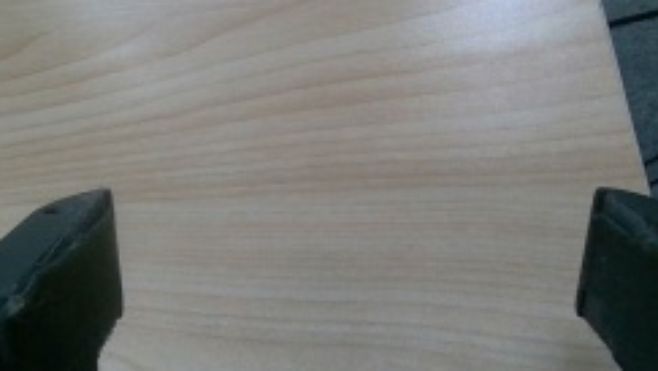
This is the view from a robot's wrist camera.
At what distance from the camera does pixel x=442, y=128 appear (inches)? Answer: Approximately 6.2 inches
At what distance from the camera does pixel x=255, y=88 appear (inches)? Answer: Approximately 7.2 inches
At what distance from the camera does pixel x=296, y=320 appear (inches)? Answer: Approximately 5.1 inches
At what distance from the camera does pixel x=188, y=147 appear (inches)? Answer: Approximately 6.8 inches
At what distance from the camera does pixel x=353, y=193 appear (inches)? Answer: Approximately 5.9 inches
